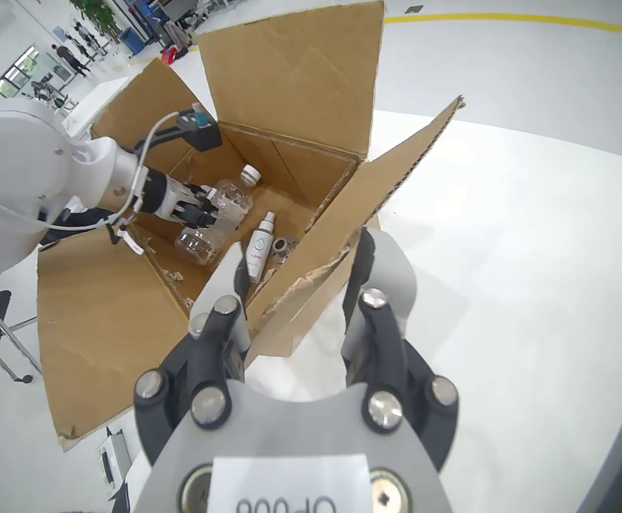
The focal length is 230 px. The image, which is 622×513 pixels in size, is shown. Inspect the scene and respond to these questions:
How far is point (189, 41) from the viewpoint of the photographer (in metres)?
3.569

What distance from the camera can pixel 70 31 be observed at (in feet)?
14.493

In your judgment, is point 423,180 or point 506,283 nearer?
point 506,283

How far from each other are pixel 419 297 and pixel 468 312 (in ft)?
0.193

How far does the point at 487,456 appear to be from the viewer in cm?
21.5

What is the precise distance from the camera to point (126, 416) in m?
1.105

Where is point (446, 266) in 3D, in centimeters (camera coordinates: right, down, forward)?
(19.7, 2.2, 30.7)

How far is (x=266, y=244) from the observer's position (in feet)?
1.323

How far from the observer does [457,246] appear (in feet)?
1.020

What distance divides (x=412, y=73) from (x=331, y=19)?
161.5 centimetres

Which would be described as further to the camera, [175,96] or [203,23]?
[203,23]

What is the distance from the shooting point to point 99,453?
3.358 ft

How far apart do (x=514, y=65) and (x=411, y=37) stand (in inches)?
29.66

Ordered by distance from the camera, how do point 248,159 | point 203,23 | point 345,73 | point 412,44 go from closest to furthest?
point 345,73, point 248,159, point 412,44, point 203,23

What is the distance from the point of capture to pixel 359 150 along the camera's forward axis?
9.81 inches

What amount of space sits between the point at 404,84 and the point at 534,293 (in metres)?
1.567

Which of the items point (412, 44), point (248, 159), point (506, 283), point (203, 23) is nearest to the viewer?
point (506, 283)

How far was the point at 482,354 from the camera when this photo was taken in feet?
0.831

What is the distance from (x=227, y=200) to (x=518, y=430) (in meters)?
0.463

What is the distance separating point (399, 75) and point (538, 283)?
1.654 m

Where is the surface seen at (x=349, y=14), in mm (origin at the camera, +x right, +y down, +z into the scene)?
(41, -195, 178)

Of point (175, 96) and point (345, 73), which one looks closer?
point (345, 73)

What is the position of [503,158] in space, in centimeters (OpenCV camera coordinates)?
(30.7, -14.0, 32.9)
